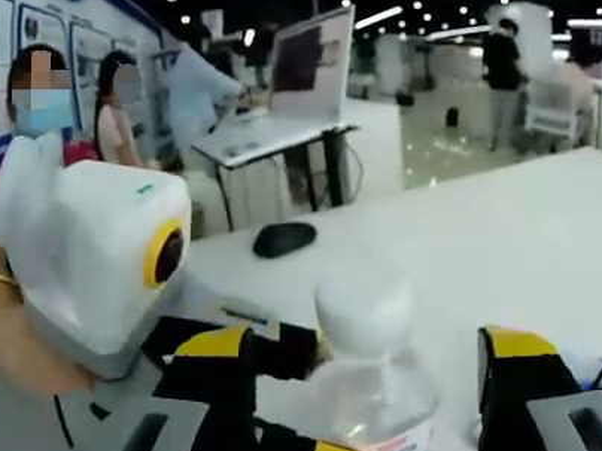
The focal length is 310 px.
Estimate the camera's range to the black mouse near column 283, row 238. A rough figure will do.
47 cm.

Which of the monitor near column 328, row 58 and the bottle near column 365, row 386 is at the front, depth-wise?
The bottle.

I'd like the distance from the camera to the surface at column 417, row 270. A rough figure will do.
38 cm.

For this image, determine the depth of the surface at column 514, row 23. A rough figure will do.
217 cm.

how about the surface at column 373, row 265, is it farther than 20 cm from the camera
Yes.

